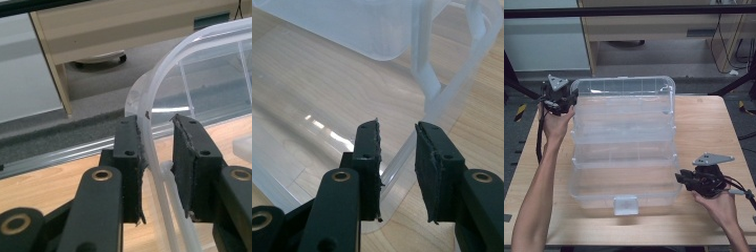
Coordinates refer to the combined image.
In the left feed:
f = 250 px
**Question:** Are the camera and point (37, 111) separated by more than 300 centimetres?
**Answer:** no

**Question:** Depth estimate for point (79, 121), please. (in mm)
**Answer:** 1424 millimetres

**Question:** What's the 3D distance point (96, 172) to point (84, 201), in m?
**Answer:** 0.013 metres

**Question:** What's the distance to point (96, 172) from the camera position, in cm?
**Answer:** 7.3 centimetres

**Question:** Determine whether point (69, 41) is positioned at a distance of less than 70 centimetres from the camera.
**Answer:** no

